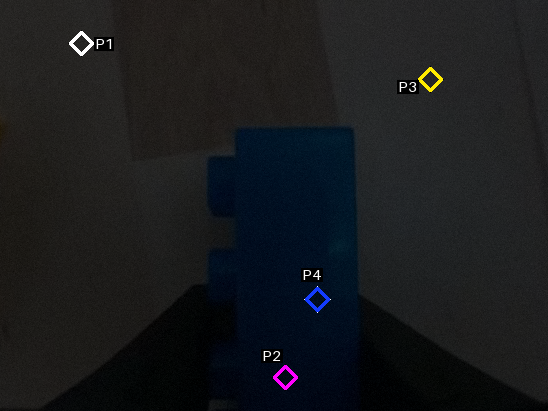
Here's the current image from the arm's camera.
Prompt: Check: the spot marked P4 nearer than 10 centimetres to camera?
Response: Yes

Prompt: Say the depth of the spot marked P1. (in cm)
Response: Around 11.0 centimetres.

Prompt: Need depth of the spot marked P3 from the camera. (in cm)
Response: Its depth is about 11.5 centimetres.

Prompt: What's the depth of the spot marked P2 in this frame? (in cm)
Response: I'd estimate 7.7 centimetres.

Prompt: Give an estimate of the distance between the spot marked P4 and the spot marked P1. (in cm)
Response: Estimated: 7.7 centimetres.

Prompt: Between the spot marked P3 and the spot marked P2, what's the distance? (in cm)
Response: About 7.3 centimetres.

